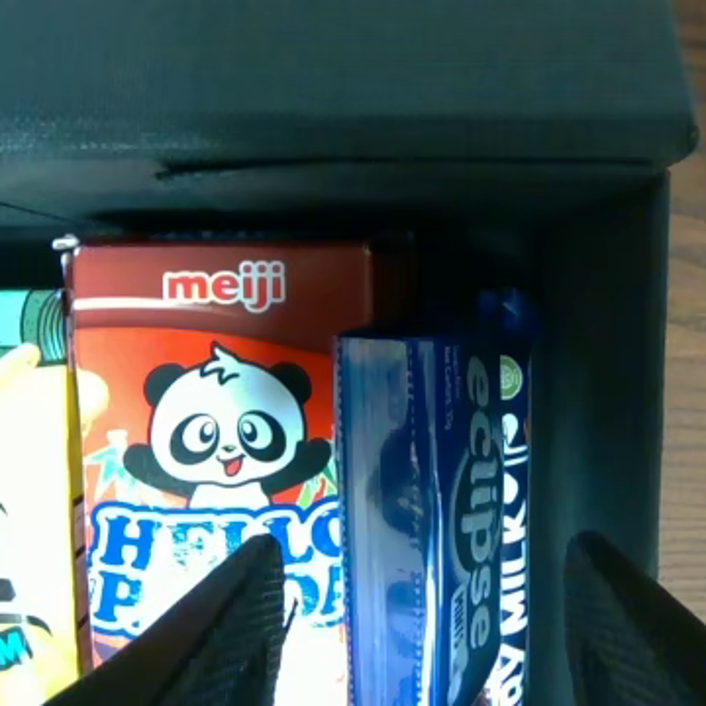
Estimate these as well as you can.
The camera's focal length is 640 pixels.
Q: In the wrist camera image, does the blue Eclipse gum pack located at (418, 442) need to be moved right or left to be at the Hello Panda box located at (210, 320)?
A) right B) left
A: B
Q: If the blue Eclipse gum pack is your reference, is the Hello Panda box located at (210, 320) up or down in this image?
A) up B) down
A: A
